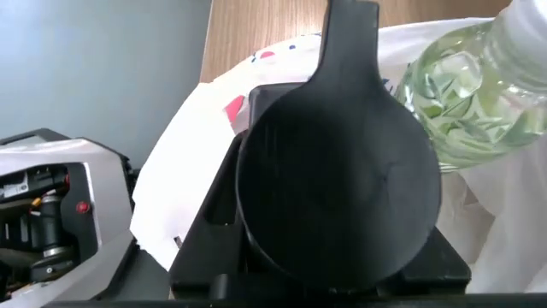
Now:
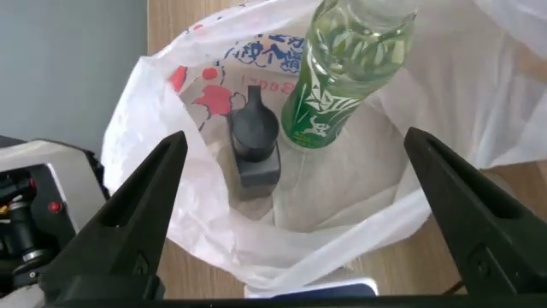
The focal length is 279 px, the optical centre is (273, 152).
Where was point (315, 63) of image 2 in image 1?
[413, 112]
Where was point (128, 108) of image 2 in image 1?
[176, 139]
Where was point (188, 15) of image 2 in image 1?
[249, 37]
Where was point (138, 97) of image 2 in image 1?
[189, 127]
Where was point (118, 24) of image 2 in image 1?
[173, 38]
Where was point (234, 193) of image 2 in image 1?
hidden
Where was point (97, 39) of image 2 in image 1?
[151, 50]
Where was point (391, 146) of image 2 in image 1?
[466, 212]
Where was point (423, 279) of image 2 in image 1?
out of view
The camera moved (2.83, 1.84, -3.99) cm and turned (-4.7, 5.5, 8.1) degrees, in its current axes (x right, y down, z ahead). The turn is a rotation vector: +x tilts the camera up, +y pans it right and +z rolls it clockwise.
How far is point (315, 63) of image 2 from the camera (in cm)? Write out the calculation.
Match in image 1: (413, 112)
Lens distortion: small
With the camera's turn undone = (413, 112) rotated by (4.7, -5.5, -8.1) degrees = (375, 73)
Disparity in x = 375 - 315 = 60 px
Pixels from centre = 375 - 273 = 102 px
Depth = (focal length * move right - pixels from centre * move ahead) / disparity = (279 * 2.83 - 102 * (-3.99)) / 60 = (789.57 - (-406.98)) / 60 = 1196.55 / 60 = 19.9 cm
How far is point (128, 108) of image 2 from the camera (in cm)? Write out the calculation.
Match in image 1: (176, 139)
Lens distortion: small
With the camera's turn undone = (176, 139) rotated by (4.7, -5.5, -8.1) degrees = (142, 131)
Disparity in y = 131 - 108 = 23 px
Pixels from centre = 131 - 152 = -21 px
Depth = (focal length * move down - pixels from centre * move ahead) / disparity = (279 * 1.84 - (-21) * (-3.99)) / 23 = (513.36 - 83.79) / 23 = 429.57 / 23 = 18.7 cm
